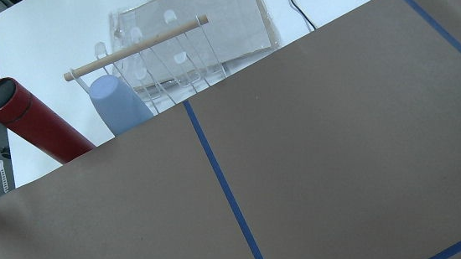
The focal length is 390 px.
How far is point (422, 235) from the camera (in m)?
0.474
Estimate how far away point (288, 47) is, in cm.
64.8
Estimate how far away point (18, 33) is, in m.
1.005
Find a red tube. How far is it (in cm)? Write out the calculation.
Location: (21, 112)
Edge pixels: (24, 138), (49, 108)
Apparent span = √((49 - 24)² + (138 - 108)²) = 39 px
Actual span ≈ 6.2 cm
Distance from the camera = focal length × actual span / apparent span = 390 × 6.2 / 39 = 62.0 cm
